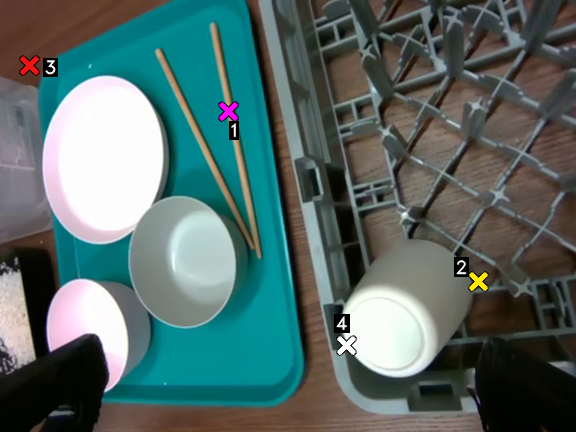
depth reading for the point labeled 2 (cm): 29
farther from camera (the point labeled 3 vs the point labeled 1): point labeled 3
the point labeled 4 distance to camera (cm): 24
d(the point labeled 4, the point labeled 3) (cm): 55
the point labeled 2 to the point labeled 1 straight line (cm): 27
